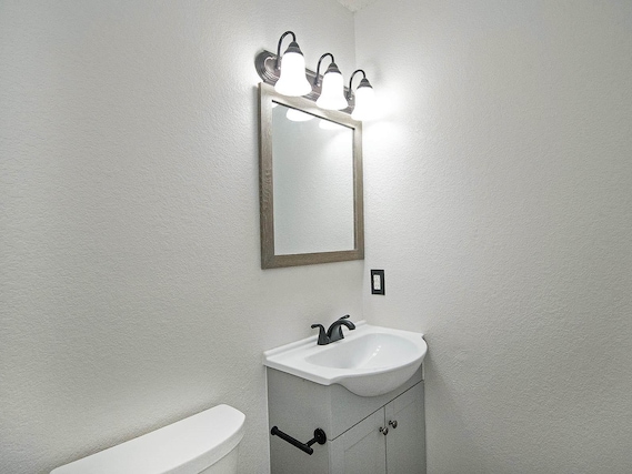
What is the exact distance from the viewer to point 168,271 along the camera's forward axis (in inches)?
47.6

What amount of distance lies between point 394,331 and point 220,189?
3.56 ft

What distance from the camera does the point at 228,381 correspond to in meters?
1.35

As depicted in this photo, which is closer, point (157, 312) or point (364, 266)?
point (157, 312)

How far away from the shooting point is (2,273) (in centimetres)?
92

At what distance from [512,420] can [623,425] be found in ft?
1.20

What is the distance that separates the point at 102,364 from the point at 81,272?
0.28 meters

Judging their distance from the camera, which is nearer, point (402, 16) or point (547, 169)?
point (547, 169)

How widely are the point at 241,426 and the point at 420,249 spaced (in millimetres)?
1077

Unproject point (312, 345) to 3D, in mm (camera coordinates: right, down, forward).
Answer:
(-13, 486, 1592)

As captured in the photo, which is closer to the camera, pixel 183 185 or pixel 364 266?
pixel 183 185

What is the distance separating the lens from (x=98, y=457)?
992mm

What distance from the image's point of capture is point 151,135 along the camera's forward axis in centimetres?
118

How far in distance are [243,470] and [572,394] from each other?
1286mm

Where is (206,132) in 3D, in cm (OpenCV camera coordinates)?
(-40, -38, 132)

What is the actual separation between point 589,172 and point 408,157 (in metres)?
0.73

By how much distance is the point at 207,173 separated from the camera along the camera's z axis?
1.32 m

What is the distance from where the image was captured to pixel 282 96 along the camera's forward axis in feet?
5.02

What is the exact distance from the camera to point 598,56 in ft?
4.09

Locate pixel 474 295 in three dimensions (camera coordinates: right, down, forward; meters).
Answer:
(0.70, 0.26, 1.53)

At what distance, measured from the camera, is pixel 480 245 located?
4.98ft

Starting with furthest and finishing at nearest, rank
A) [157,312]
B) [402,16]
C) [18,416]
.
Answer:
[402,16]
[157,312]
[18,416]

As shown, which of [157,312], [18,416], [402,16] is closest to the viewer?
[18,416]
